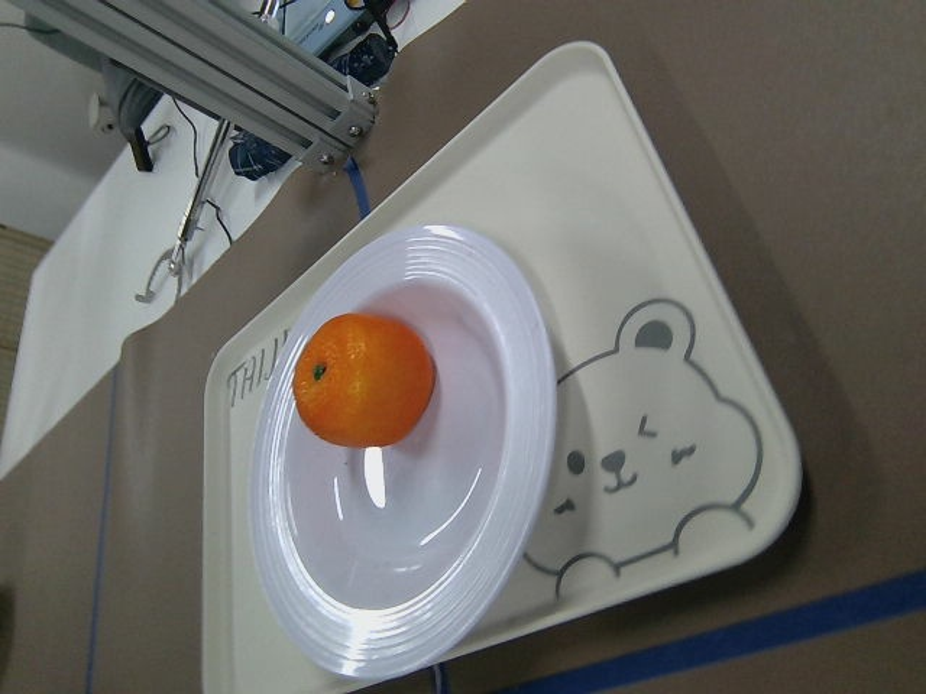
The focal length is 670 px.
Looking at the picture, what's the actual width of the orange at (x=365, y=369)? 0.067 m
Camera distance of the orange at (x=365, y=369)? 0.305 m
